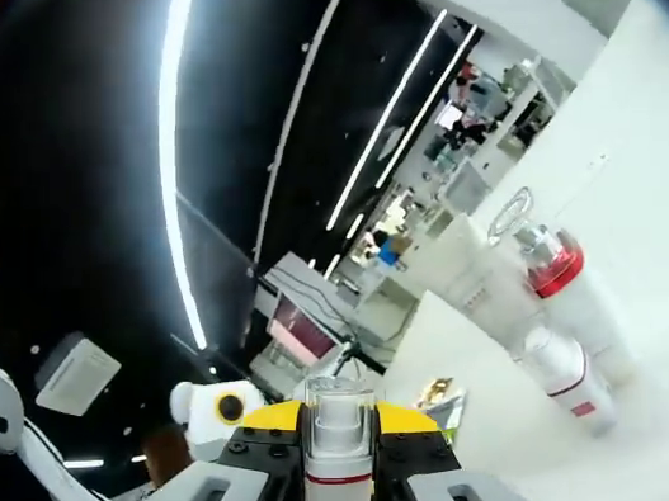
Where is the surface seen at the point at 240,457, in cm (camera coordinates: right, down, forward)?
(-2.7, 5.7, 5.5)

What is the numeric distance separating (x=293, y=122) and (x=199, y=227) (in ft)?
9.06

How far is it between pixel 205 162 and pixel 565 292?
2.75 meters

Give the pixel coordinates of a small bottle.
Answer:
(564, 377)

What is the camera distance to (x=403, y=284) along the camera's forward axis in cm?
328.6

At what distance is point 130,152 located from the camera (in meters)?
1.44

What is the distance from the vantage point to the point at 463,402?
0.28 metres

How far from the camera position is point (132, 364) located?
2.56 m

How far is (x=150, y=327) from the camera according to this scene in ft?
8.65

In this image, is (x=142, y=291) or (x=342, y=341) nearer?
(x=342, y=341)

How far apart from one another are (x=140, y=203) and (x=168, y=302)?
1437 millimetres

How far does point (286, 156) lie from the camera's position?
3336 mm

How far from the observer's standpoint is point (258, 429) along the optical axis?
7.2cm

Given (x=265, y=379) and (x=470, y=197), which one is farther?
(x=265, y=379)

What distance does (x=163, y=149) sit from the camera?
130.7cm

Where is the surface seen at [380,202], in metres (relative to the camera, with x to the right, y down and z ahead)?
(0.923, -0.992, 5.366)

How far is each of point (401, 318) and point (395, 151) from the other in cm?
329.2
